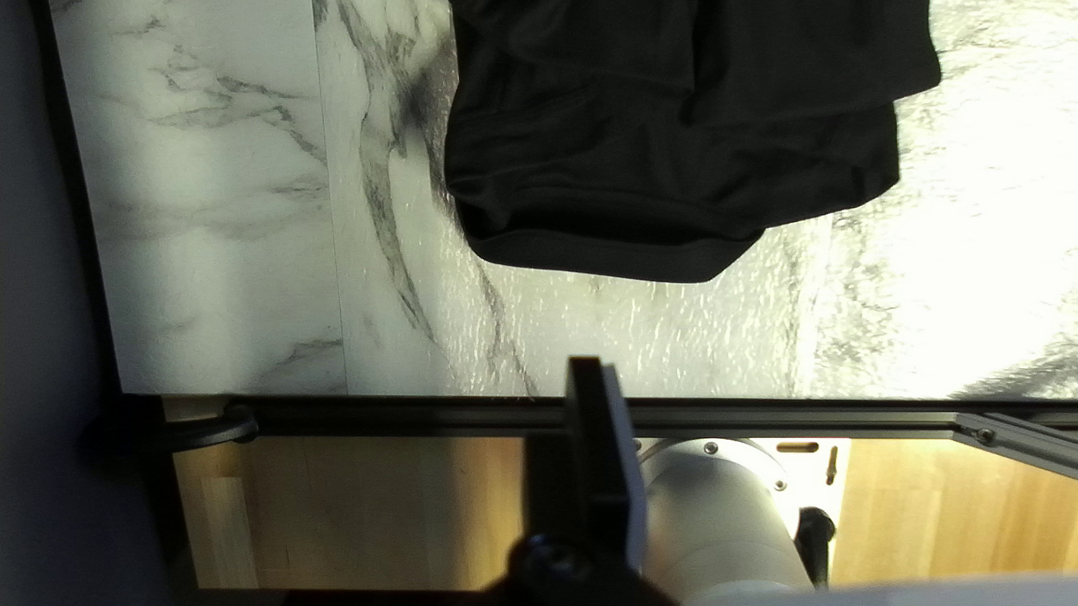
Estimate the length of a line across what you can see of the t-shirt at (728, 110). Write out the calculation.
Physical size ≈ 24.8 cm
Endpoints: (451, 110), (892, 110)
Size in the image = 892 - 451 = 441 px
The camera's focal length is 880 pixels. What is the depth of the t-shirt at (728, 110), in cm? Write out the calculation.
Depth = focal length × physical size / size in the image = 880 × 24.8 / 441 = 49.5 cm
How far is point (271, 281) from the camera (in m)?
0.572
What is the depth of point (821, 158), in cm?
50.7
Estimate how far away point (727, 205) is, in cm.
51.6
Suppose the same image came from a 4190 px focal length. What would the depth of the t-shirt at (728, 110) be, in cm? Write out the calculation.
Depth = focal length × physical size / size in the image = 4190 × 24.8 / 441 = 235.6 cm
